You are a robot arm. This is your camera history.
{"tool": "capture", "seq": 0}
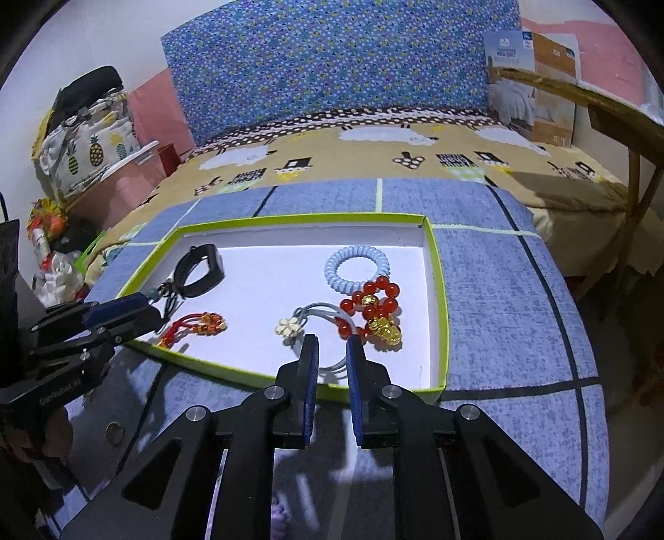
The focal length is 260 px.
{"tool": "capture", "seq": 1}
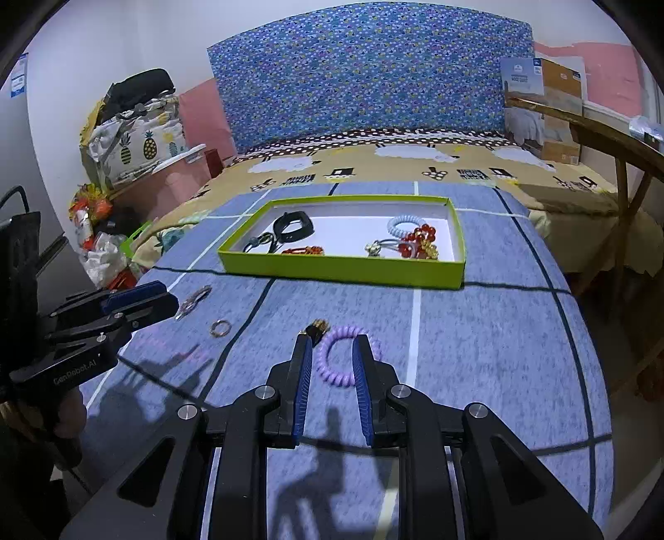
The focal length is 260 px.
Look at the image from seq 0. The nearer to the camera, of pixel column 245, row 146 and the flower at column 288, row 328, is the flower at column 288, row 328.
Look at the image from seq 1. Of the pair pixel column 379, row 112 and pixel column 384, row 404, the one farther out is pixel column 379, row 112.
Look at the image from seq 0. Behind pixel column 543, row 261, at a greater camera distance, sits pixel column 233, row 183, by 422mm.
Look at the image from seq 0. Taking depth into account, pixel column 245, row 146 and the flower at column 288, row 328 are 1027mm apart.
